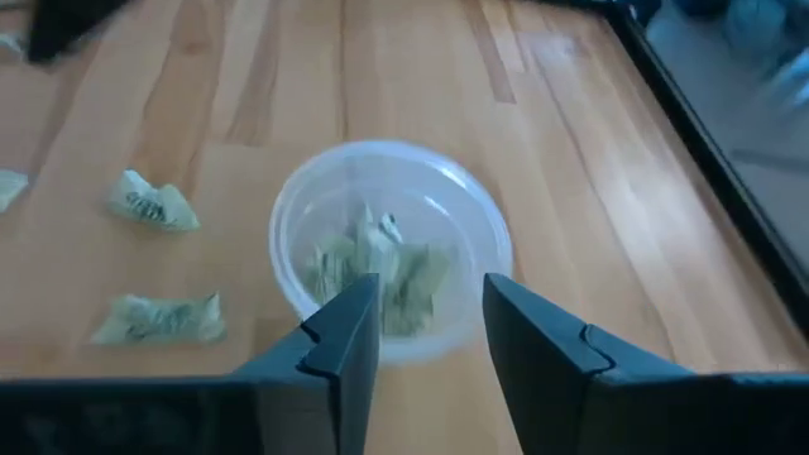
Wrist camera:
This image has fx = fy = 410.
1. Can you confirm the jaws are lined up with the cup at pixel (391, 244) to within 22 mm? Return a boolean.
false
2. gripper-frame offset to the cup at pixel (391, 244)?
left: 17 mm, down: 31 mm, forward: 108 mm
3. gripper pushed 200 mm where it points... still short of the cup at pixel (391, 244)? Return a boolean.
false
